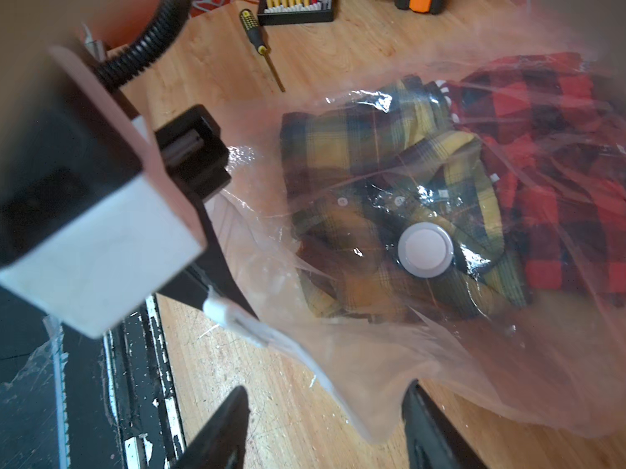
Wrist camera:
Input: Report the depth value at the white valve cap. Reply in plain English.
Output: Roughly 0.32 m from the viewpoint.
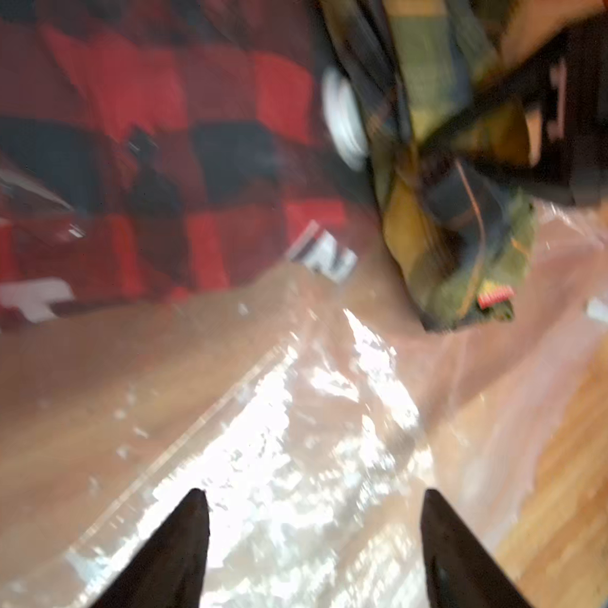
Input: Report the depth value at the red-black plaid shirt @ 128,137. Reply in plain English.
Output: Roughly 0.15 m from the viewpoint.
